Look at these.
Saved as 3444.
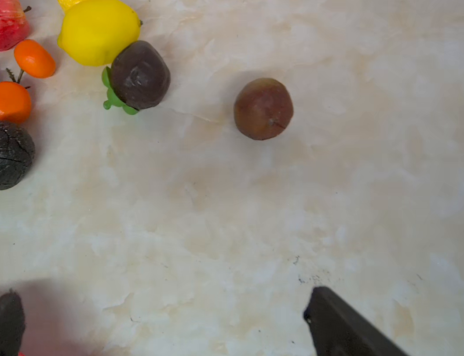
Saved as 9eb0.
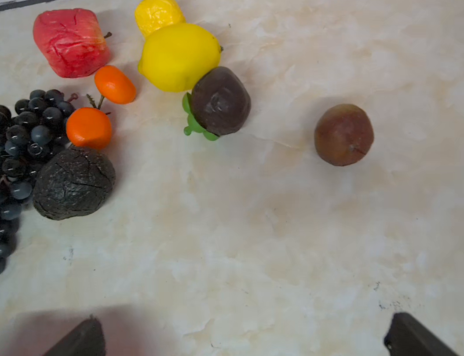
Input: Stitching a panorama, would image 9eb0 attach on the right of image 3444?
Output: no
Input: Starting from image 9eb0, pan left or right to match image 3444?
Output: right
